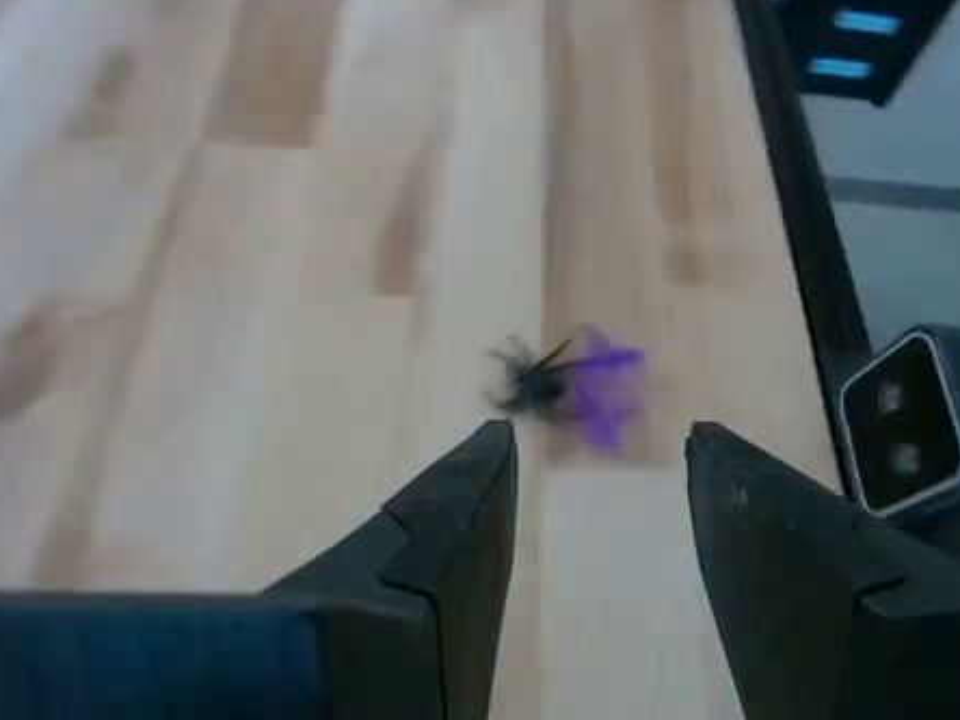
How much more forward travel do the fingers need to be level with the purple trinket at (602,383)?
roughly 11.3 cm
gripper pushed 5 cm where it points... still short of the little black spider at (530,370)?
yes
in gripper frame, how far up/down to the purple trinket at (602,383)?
down 3.7 cm
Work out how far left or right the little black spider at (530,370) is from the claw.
left 1.5 cm
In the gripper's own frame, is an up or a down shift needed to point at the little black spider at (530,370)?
down
